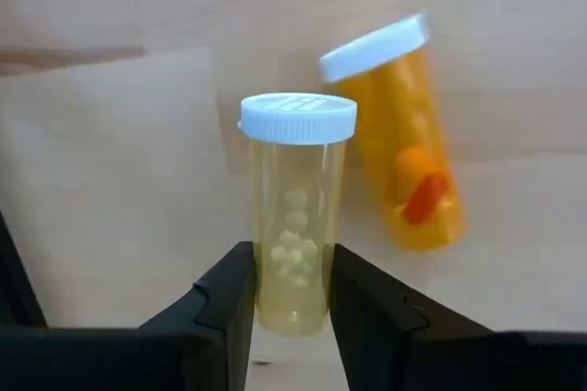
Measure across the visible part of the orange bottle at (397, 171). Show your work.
Physical size ≈ 6.7 cm
Endpoints: (371, 33), (412, 248)
Size in pixels = √((412 − 371)² + (248 − 33)²) = 219 px
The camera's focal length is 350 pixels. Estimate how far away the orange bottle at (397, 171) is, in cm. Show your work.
Distance from the camera = focal length × physical size / size in pixels = 350 × 6.7 / 219 = 10.7 cm
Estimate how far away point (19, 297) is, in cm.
17.5
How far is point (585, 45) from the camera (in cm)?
10.3
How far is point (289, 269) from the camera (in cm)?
9.2
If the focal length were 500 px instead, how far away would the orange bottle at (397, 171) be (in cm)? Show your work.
Distance from the camera = focal length × physical size / size in pixels = 500 × 6.7 / 219 = 15.3 cm
